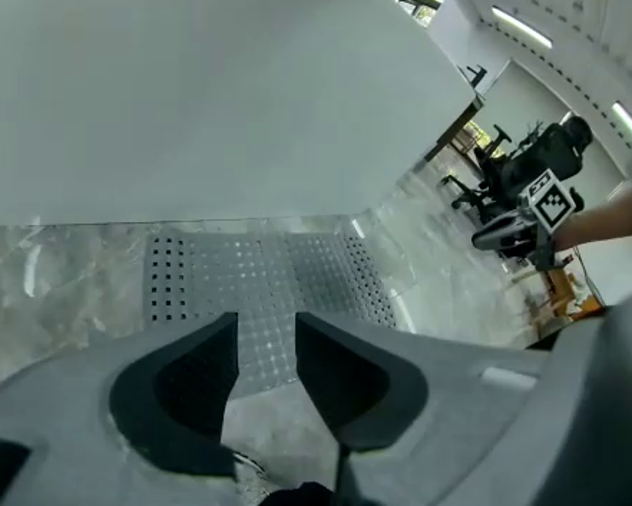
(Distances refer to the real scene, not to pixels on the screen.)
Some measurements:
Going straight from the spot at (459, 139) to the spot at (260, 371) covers 6258 mm.
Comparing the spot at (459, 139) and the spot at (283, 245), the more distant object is the spot at (459, 139).
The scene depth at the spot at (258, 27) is 170 mm.
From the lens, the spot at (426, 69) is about 333 mm away.
